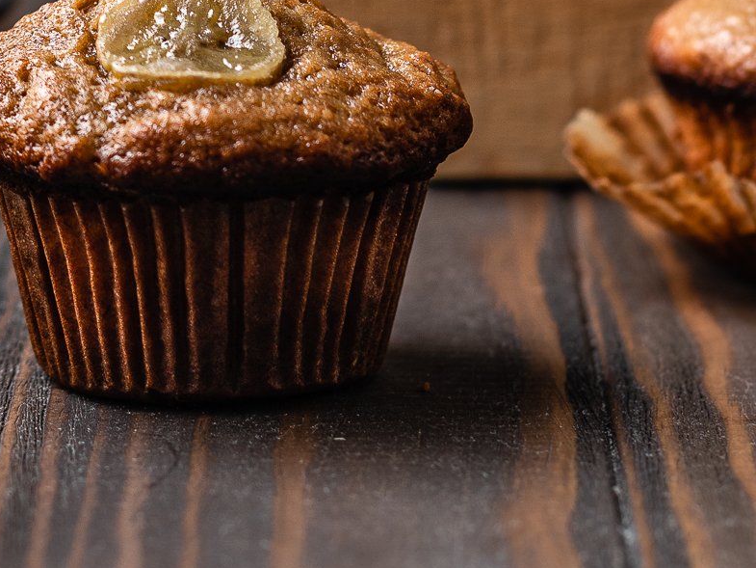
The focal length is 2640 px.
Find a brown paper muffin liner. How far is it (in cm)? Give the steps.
Location: (209, 288)
Edges: (21, 294), (400, 285)
Size in the image = √((400 - 21)² + (294 - 285)²) = 379 px
Real size ≈ 5.6 cm
Depth = focal length · real size / size in the image = 2640 · 5.6 / 379 = 39.0 cm
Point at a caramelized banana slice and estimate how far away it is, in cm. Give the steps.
Location: (190, 31)
Edges: (97, 28), (278, 35)
Size in the image = √((278 - 97)² + (35 - 28)²) = 181 px
Real size ≈ 2.7 cm
Depth = focal length · real size / size in the image = 2640 · 2.7 / 181 = 39.4 cm
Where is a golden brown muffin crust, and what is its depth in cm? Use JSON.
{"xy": [203, 127], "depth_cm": 37.9}
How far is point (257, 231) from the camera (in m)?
0.386
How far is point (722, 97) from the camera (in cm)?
43.3
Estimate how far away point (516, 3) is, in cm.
50.4
